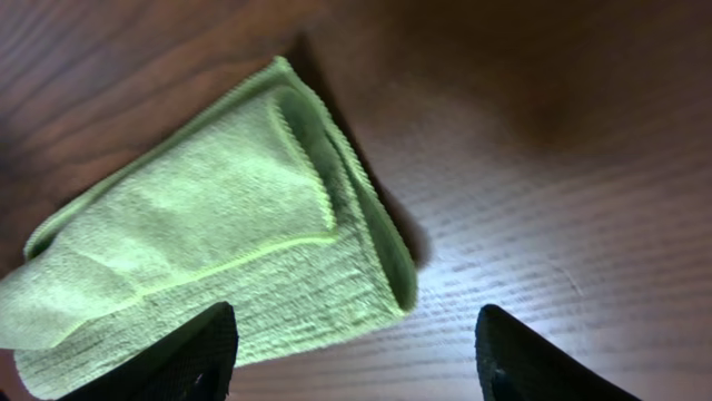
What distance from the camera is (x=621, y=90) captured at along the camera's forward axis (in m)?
0.11

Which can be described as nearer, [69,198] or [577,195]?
[577,195]

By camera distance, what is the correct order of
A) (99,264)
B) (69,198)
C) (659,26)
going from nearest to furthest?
(659,26)
(99,264)
(69,198)

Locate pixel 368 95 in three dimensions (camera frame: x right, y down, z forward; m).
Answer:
(0.006, -0.039, 0.138)

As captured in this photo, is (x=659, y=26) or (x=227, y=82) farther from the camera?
(x=227, y=82)

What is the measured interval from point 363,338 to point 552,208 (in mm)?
104

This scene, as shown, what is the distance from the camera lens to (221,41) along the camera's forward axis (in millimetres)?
152

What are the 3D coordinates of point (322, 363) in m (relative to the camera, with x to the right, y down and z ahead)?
(-0.016, 0.087, 0.191)

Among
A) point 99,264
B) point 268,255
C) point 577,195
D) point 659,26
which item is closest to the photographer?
point 659,26

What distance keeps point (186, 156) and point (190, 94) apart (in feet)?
0.12

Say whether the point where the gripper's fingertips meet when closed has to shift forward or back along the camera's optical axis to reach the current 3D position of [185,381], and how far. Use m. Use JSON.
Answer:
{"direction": "back", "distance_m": 0.026}

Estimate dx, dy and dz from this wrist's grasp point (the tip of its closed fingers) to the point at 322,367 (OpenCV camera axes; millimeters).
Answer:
(-16, 55, 97)

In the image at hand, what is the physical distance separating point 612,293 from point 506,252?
1.51 inches

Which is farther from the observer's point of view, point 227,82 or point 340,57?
point 227,82

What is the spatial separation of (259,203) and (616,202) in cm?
13.4

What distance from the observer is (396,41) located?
5.03 inches

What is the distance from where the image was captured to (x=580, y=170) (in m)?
0.12

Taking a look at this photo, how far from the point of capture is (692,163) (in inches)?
4.29

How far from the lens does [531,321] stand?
143mm

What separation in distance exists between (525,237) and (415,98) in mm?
66

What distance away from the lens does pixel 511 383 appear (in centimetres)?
7.8

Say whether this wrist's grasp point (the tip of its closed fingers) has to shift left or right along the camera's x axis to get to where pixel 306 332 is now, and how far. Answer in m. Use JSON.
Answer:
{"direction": "left", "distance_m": 0.020}

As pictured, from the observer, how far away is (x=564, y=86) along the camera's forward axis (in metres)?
0.11

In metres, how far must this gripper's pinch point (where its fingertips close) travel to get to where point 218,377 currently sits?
0.03

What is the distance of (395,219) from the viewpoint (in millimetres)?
150

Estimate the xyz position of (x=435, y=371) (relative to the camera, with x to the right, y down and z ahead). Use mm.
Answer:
(38, 80, 167)

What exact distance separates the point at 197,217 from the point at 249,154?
56 mm
